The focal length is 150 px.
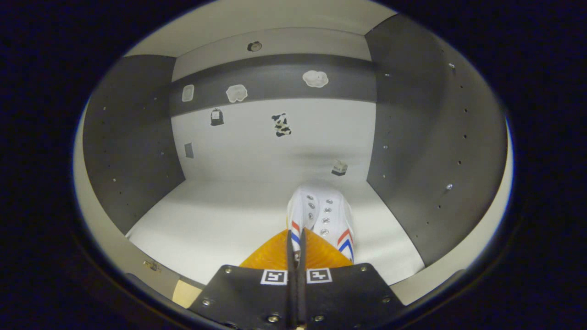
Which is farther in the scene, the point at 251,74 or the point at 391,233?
the point at 251,74

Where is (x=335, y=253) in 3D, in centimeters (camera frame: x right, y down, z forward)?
(3.0, 7.2, 9.1)

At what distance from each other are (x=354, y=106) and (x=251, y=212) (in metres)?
0.29

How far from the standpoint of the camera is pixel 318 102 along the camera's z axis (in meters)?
0.25

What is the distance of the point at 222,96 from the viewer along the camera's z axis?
9.59 inches

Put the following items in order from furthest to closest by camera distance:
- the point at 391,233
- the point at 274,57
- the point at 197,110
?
the point at 197,110
the point at 274,57
the point at 391,233

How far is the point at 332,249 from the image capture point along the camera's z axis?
0.10m

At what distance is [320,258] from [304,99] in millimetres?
269

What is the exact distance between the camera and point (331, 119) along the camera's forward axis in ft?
0.85

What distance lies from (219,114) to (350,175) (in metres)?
0.32

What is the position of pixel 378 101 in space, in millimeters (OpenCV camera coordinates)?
(162, -150, 227)

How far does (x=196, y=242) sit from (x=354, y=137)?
0.35 m

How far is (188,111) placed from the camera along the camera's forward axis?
256mm

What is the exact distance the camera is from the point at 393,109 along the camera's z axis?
0.19 m

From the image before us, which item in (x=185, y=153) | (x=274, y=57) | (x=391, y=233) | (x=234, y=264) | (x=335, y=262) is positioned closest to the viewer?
(x=335, y=262)

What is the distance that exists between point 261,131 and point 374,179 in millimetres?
259

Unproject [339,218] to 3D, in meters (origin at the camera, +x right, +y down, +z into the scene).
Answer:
(0.056, 0.071, 0.170)

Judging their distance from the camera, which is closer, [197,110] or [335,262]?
[335,262]

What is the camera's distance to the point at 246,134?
0.916 ft

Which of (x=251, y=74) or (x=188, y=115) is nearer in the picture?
(x=251, y=74)

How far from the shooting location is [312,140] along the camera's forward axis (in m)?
0.28

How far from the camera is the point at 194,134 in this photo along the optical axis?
0.929 feet

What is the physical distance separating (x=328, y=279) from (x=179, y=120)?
425 mm
